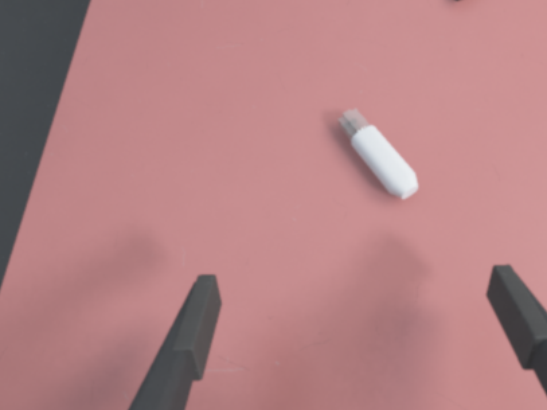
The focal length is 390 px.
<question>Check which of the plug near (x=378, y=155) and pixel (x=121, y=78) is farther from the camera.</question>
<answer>pixel (x=121, y=78)</answer>
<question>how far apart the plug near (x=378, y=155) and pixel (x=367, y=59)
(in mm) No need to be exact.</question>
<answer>about 76mm</answer>
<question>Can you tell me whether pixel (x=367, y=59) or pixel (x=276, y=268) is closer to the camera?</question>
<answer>pixel (x=276, y=268)</answer>
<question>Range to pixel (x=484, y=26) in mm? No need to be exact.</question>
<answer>about 209mm</answer>
